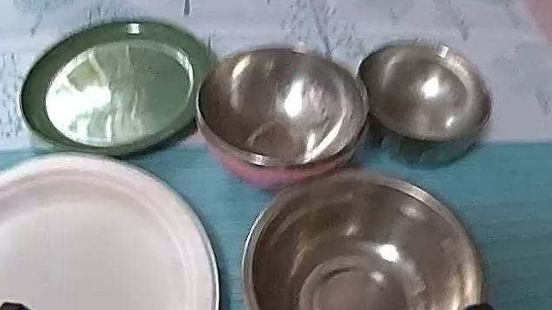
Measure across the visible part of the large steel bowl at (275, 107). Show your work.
Real size ≈ 12.0 cm
Edge pixels: (197, 107), (367, 107)
Size in the image = 367 − 197 = 170 px
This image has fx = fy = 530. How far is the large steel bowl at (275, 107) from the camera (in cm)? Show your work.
Distance = focal length × real size ÷ size in the image = 530 × 12.0 ÷ 170 = 37.4 cm
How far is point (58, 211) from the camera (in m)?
0.384
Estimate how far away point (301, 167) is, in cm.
33.6
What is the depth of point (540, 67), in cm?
49.5
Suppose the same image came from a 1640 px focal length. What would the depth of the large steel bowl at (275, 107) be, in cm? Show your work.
Distance = focal length × real size ÷ size in the image = 1640 × 12.0 ÷ 170 = 115.8 cm
